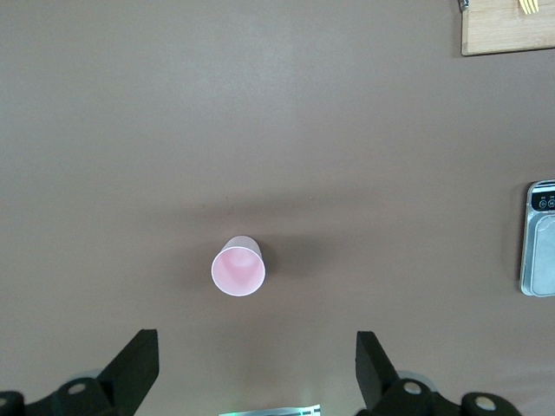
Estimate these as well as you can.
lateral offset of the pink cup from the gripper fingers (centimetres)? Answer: 5.8 cm to the left
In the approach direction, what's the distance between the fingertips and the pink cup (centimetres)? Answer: about 38.0 cm
